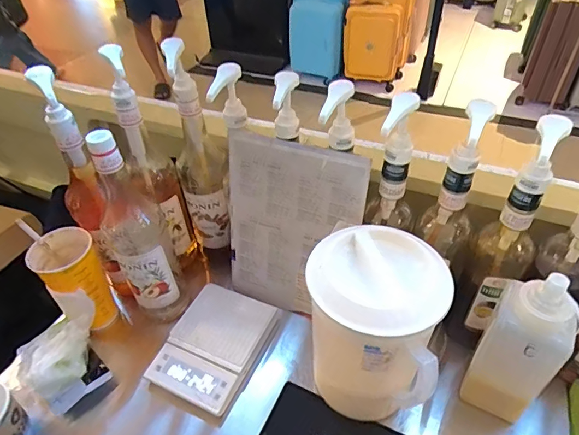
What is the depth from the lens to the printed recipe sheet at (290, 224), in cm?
63.2
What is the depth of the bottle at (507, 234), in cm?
54.1
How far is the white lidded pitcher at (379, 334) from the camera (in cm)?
53.8
